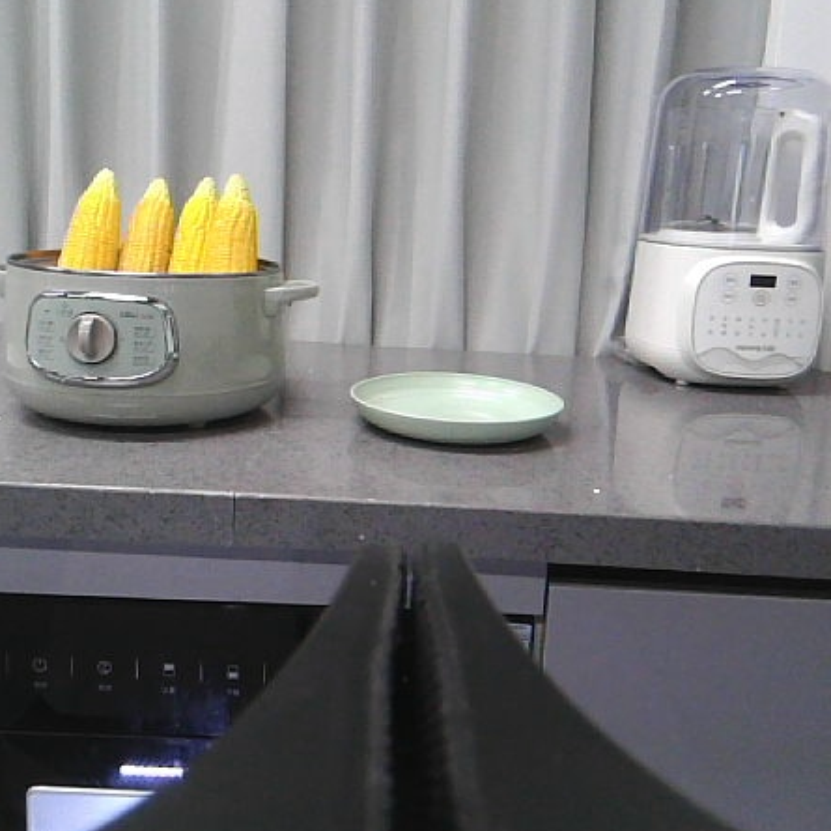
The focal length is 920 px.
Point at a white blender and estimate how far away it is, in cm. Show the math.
Pixel: (725, 297)
Endpoints: (719, 384), (740, 69)
Span in the image = sqrt((740 - 719)**2 + (384 - 69)**2) = 316 px
Real span ~ 36.1 cm
Distance from the camera = focal length * real span / span in the image = 920 * 36.1 / 316 = 105.1 cm
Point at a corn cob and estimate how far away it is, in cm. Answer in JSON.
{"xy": [96, 228], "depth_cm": 86.9}
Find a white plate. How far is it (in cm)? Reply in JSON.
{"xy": [477, 396], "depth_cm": 91.7}
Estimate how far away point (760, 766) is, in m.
0.697
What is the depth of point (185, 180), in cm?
123.4
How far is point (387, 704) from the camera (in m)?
0.081
